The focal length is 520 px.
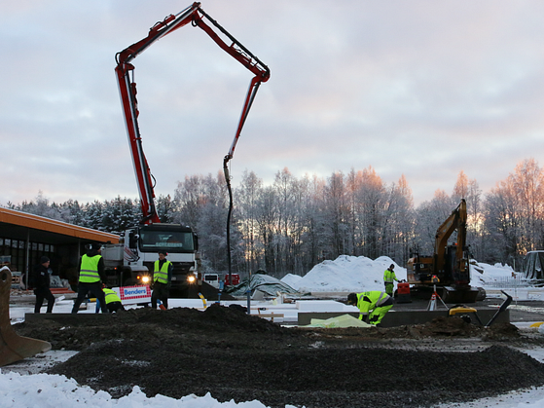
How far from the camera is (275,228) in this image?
2536 inches

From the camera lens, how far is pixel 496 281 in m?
38.4

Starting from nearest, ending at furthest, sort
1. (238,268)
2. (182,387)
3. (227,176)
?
(182,387) < (227,176) < (238,268)

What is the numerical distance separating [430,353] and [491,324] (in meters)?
5.84

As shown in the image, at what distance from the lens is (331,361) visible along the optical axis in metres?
6.29

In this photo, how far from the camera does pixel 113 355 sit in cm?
693

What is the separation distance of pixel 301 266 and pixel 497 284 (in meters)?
29.8

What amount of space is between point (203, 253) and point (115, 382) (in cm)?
5667

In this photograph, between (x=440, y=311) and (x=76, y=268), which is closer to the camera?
(x=440, y=311)

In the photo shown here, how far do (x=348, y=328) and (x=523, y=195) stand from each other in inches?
2387

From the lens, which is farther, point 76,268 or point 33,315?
point 76,268

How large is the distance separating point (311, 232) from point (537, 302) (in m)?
42.2

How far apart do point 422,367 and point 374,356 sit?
0.60m

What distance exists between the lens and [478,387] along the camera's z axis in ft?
18.5

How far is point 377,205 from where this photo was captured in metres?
62.9

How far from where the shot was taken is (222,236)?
59983 mm

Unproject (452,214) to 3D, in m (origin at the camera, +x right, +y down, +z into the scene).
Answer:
(7.72, 0.46, 22.00)

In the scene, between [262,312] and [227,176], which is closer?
[262,312]

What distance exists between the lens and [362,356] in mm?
6476

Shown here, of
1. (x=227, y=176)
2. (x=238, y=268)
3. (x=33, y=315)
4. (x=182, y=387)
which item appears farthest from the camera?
(x=238, y=268)

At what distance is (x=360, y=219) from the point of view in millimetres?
62880

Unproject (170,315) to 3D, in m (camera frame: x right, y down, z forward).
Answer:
(-1.98, 2.20, 10.30)

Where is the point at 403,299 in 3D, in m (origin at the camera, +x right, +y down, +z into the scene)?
(5.77, 4.19, 22.61)
